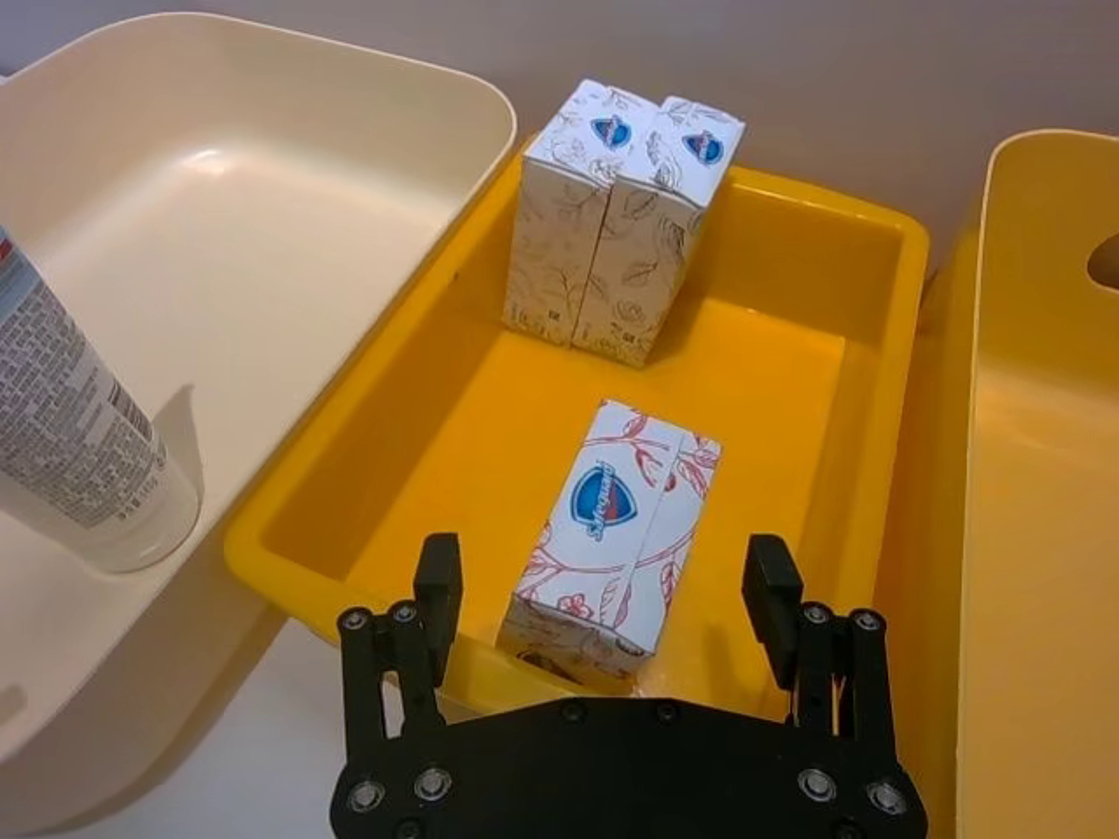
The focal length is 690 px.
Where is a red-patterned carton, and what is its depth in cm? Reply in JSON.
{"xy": [591, 598], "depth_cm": 15.6}
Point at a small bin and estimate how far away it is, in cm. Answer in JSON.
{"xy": [451, 420], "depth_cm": 30.5}
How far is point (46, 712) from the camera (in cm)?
16.4
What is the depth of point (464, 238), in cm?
27.3
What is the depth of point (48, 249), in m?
0.359
